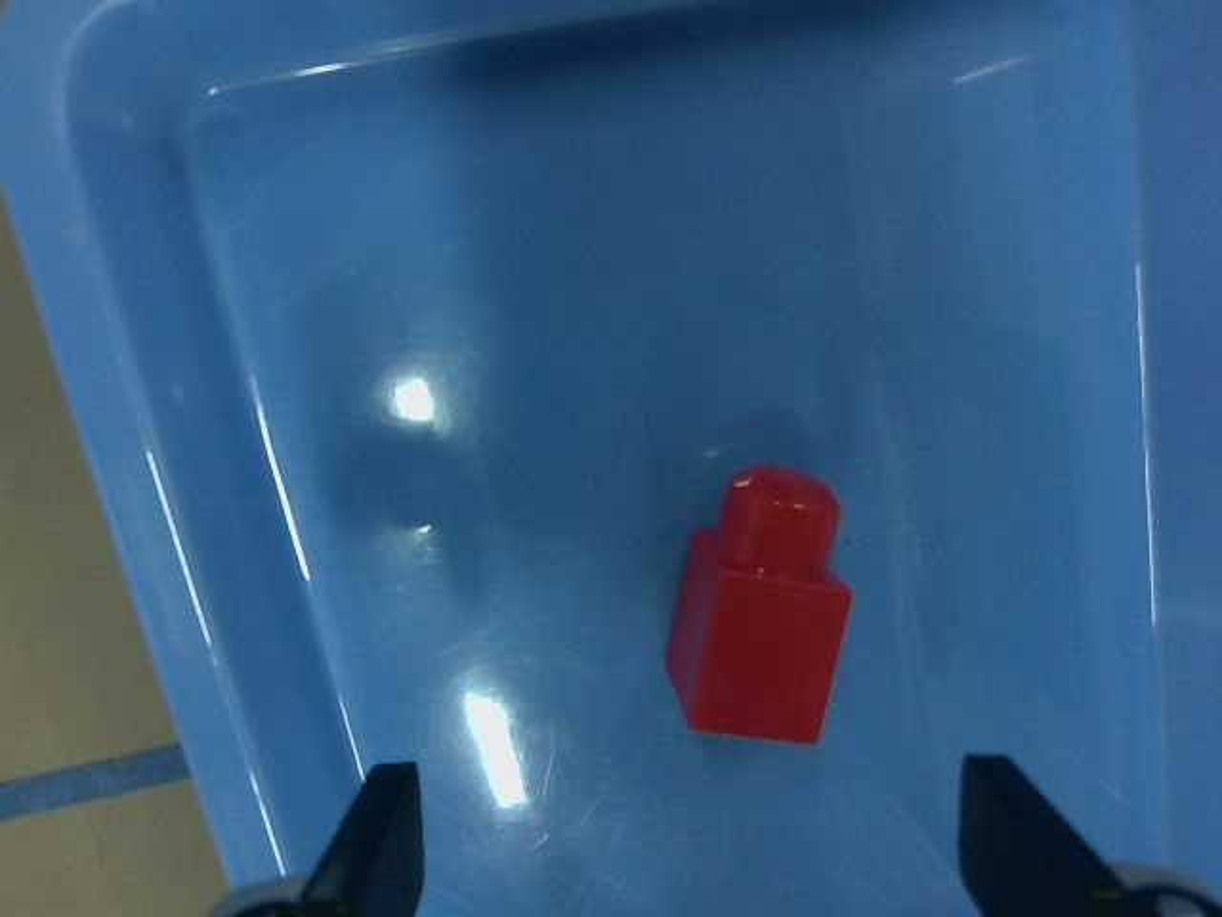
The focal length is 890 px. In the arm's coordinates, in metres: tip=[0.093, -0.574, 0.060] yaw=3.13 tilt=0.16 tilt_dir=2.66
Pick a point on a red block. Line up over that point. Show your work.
Red block: pixel (757, 631)
Where the gripper would land: (631, 645)
Error right in the picture ~ 0.023 m
Error up in the picture ~ 0.013 m
Picture right, in the arm's axes = (cos(yaw), sin(yaw)) = (cos(3.13), sin(3.13)) = (-1.000, 0.012)
Picture up, in the arm's axes = (-sin(yaw), cos(yaw)) = (-0.012, -1.000)
Move = error right * picture right + error up * picture up = 0.023 * (-1.000, 0.012) + 0.013 * (-0.012, -1.000) = (-0.023, -0.013) m
Goal = tip + move = (0.093, -0.574) + (-0.023, -0.013) = (0.070, -0.587) m
Length of the move = sqrt((-0.023)**2 + (-0.013)**2) = 0.026 m
Lined up to begin with (within 0.02 m)? 0.026 >= 0.02, so no
